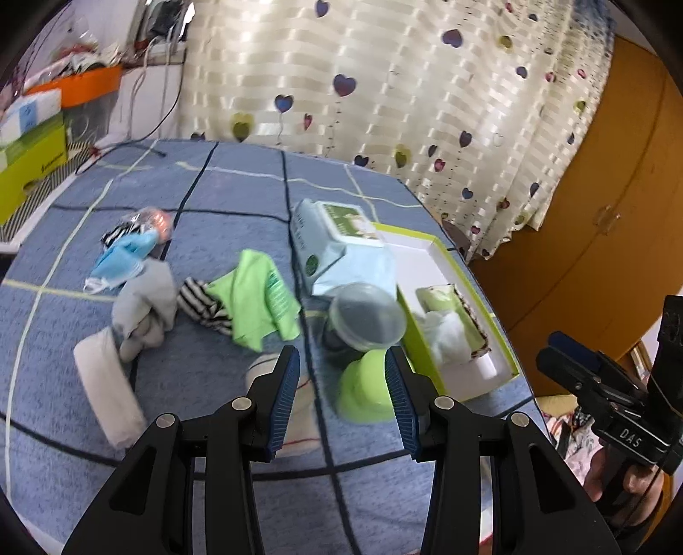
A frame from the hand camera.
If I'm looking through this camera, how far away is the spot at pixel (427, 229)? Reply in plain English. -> The spot at pixel (427, 229) has a depth from the camera of 0.515 m.
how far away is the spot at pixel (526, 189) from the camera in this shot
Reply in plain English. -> The spot at pixel (526, 189) sits 0.763 m from the camera.
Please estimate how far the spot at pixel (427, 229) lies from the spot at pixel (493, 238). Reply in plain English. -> As the crow flies, the spot at pixel (427, 229) to the spot at pixel (493, 238) is 0.647 m.
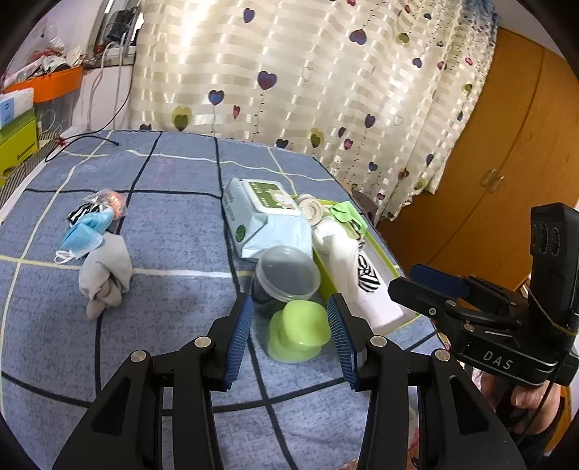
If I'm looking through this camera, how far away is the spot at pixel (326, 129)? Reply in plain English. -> The spot at pixel (326, 129) has a depth from the camera of 0.719 m.
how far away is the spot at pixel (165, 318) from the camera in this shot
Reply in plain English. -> The spot at pixel (165, 318) sits 0.196 m from the camera.
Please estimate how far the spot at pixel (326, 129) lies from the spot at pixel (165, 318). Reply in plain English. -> As the crow flies, the spot at pixel (326, 129) to the spot at pixel (165, 318) is 0.764 m.
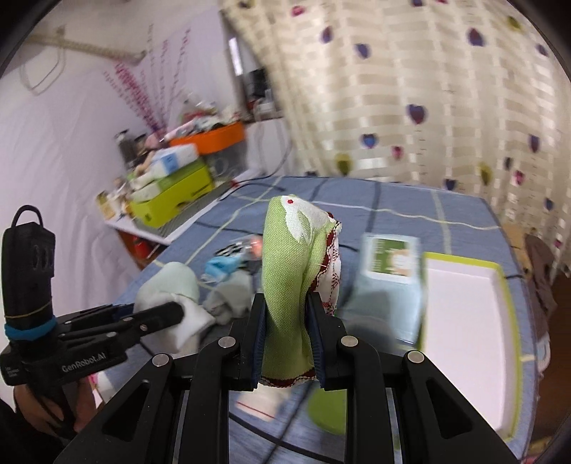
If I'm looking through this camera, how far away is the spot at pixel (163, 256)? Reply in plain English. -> The spot at pixel (163, 256) has a depth from the camera of 0.466 m.
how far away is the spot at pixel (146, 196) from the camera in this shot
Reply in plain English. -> The spot at pixel (146, 196) sits 0.547 m from the camera.
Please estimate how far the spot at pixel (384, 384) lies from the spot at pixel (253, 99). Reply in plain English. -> As the crow flies, the spot at pixel (384, 384) to the spot at pixel (253, 99) is 0.898 m.
